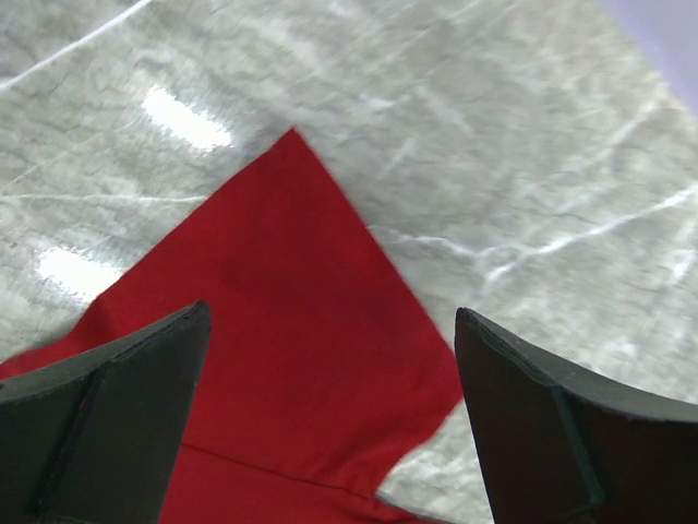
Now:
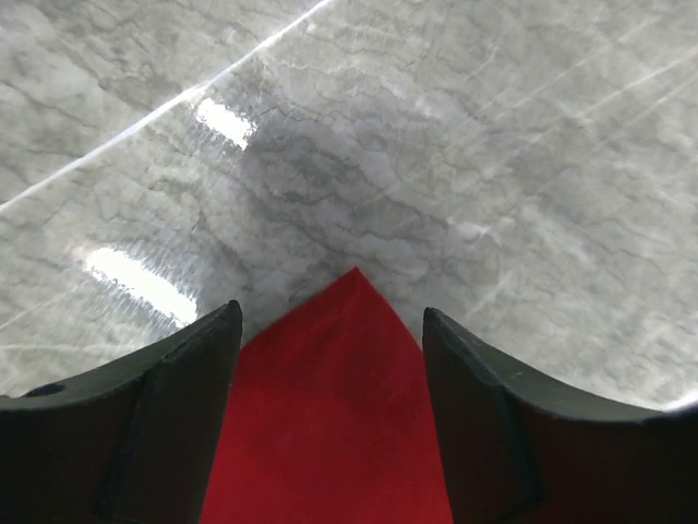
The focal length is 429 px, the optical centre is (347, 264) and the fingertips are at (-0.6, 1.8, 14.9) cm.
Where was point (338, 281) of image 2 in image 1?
[280, 140]
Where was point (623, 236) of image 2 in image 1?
[493, 111]
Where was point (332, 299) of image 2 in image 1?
[277, 156]
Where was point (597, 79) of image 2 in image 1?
out of view
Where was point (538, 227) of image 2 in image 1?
[429, 103]
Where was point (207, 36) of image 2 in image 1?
out of view
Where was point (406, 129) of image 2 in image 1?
[325, 25]
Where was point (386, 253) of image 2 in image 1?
[316, 121]
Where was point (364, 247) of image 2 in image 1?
[300, 116]
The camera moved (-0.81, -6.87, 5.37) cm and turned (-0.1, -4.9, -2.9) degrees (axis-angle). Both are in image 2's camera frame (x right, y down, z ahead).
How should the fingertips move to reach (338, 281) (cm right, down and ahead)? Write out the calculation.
Same point in image 1: (280, 140)
Lens distortion: small
Corrected for the turn = (280, 140) rotated by (0.1, 4.9, 2.9) degrees = (323, 138)
Disparity in y = 138 - 281 = -143 px
Pixels from centre = 138 - 264 = -126 px
Depth = (focal length × move down - pixels from centre × move ahead) / disparity = (429 × (-6.87) - (-126) × 5.37) / (-143) = (-2947.23 - (-676.62)) / (-143) = -2270.61 / (-143) = 15.9 cm
Right of the camera = (x - centre x) × depth / focal length = (338 - 347) × 15.9 / 429 = -0.3 cm
Down from the camera = (y - centre y) × depth / focal length = (281 - 264) × 15.9 / 429 = 0.6 cm
Offset = (right, down, depth) - fingertips = (-0.3, 0.6, 15.9) - (-0.6, 1.8, 14.9) = (0.3, -1.2, 1.0) cm
Is that point where the fingertips would close? no
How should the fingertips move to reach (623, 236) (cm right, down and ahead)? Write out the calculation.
Same point in image 1: (493, 111)
Lens distortion: small
Corrected for the turn = (493, 111) rotated by (0.1, 4.9, 2.9) degrees = (543, 114)
Disparity in y = 114 - 236 = -122 px
Pixels from centre = 114 - 264 = -150 px
Depth = (focal length × move down - pixels from centre × move ahead) / disparity = (429 × (-6.87) - (-150) × 5.37) / (-122) = (-2947.23 - (-805.5)) / (-122) = -2141.73 / (-122) = 17.6 cm
Right of the camera ≈ 11.5 cm
Down from the camera ≈ -1.2 cm
Offset = (right, down, depth) - fingertips = (11.5, -1.2, 17.6) - (-0.6, 1.8, 14.9) = (12.1, -3.0, 2.7) cm
Is that point where the fingertips would close? no
